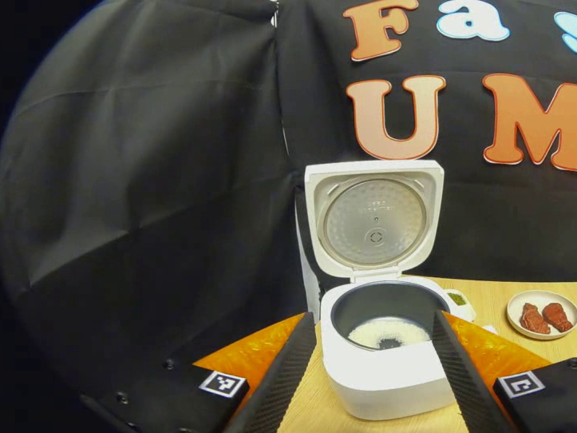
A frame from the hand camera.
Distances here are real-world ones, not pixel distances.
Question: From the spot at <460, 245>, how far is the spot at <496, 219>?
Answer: Approximately 15.6 cm

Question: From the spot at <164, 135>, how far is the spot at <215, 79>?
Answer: Approximately 26.7 cm

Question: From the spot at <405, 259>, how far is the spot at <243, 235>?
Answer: Approximately 53.4 cm

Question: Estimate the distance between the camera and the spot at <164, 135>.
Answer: Approximately 57.2 cm

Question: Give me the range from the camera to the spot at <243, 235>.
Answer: Approximately 83.7 cm

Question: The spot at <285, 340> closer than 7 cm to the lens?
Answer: No

